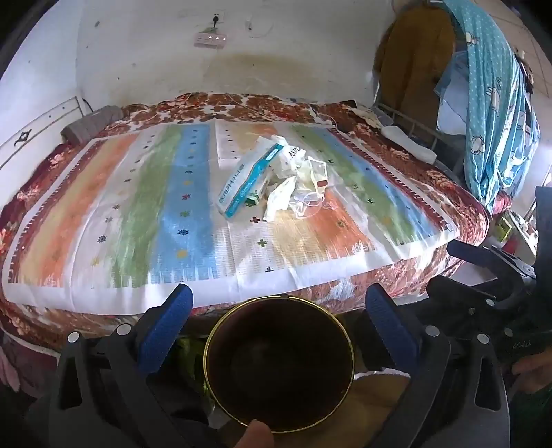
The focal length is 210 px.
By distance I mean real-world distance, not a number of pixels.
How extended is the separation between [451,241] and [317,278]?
0.24 metres

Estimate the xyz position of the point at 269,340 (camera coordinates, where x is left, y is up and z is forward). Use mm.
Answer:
(25, -283, 478)

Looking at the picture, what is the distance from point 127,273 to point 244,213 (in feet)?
0.86

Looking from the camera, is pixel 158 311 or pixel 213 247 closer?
pixel 158 311

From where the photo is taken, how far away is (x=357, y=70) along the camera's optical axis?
1110mm

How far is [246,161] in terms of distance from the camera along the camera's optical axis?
418mm

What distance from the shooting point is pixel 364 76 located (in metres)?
1.15

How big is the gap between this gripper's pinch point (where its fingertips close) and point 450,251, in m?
0.19

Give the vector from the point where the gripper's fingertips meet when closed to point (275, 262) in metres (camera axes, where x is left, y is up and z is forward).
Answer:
(0.006, -0.023, 0.231)

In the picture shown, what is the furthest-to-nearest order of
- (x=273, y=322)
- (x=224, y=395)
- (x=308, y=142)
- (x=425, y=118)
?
(x=425, y=118) > (x=308, y=142) > (x=273, y=322) > (x=224, y=395)

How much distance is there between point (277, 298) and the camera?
354 mm

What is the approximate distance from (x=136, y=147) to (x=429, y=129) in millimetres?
1465

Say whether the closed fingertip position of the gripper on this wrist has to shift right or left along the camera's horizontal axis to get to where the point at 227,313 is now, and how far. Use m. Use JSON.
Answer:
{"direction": "left", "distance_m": 0.084}

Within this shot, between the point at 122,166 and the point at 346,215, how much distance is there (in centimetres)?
69.2

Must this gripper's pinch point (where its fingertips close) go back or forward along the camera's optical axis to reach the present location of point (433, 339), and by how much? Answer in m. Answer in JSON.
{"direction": "back", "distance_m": 0.074}

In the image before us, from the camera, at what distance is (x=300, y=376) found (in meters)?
0.41

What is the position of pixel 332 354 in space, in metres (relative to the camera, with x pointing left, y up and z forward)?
(-0.102, -0.243, 0.347)

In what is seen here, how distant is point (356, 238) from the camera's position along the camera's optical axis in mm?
425

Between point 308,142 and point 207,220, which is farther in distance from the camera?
point 308,142

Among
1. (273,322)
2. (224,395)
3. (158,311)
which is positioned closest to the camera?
(158,311)

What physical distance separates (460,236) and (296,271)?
592mm

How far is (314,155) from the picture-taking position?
728mm

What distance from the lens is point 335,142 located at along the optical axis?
2.915ft

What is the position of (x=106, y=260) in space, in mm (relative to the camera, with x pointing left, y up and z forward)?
(320, -59, 293)

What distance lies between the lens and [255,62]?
992 millimetres

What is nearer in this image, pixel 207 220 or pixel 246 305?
pixel 246 305

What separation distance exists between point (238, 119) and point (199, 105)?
1.030 feet
